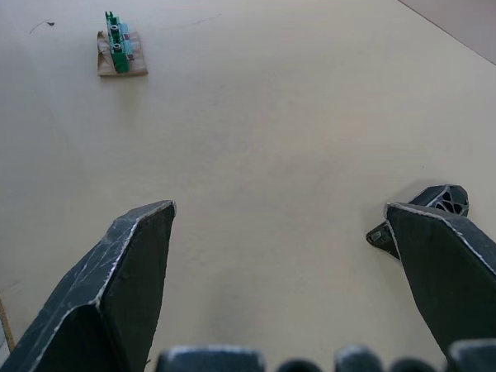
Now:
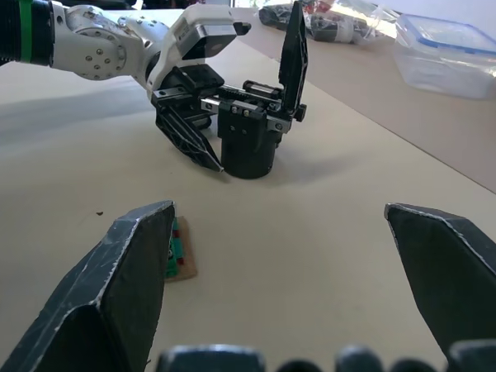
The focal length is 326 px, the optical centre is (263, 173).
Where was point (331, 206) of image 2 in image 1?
[281, 31]
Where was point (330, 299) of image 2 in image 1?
[267, 95]
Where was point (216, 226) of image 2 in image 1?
[167, 40]
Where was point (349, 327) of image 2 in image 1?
[280, 113]
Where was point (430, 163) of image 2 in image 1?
[388, 4]
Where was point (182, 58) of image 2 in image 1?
out of view
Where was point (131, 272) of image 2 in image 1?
on the gripper
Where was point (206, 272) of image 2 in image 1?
[156, 72]
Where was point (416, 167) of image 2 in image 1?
[373, 6]
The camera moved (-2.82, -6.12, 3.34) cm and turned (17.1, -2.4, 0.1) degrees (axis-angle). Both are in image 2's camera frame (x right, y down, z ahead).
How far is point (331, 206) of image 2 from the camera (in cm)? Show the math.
Match in image 1: (281, 31)
Lens distortion: small
Without the rotation = (281, 31) rotated by (-17.1, 2.4, -0.1) degrees = (293, 136)
Parallax in y = 136 - 206 = -70 px
Pixels from centre = 136 - 173 = -37 px
Depth = (focal length · move down - pixels from centre · move ahead) / parallax = (326 · (-6.12) - (-37) · 3.34) / (-70) = (-1995.12 - (-123.58)) / (-70) = -1871.54 / (-70) = 26.7 cm
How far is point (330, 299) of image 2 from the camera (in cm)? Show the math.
Match in image 1: (267, 95)
Lens distortion: small
Without the rotation = (267, 95) rotated by (-17.1, 2.4, -0.1) degrees = (280, 194)
Parallax in y = 194 - 299 = -105 px
Pixels from centre = 194 - 173 = 21 px
Depth = (focal length · move down - pixels from centre · move ahead) / parallax = (326 · (-6.12) - 21 · 3.34) / (-105) = (-1995.12 - 70.14) / (-105) = -2065.26 / (-105) = 19.7 cm
